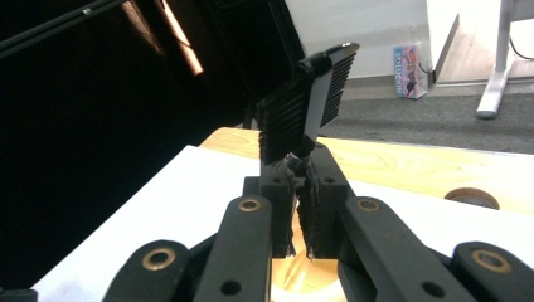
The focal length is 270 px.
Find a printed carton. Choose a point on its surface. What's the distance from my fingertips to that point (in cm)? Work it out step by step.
Where the fingertips would meet: pixel (287, 171), depth ≈ 11.2 cm
Printed carton: pixel (408, 69), depth ≈ 131.0 cm
Forward = object depth − fingertip depth = 131.0 − 11.2 = 119.8 cm
Right of the fingertips ≈ 68.0 cm
Down from the fingertips ≈ -40.3 cm
Distance = √(forward² + right² + down²) = √(119.8² + 68.0² + (-40.3)²) = 143.5 cm
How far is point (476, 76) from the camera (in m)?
1.271
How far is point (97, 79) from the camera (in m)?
1.033
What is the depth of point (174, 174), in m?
0.560
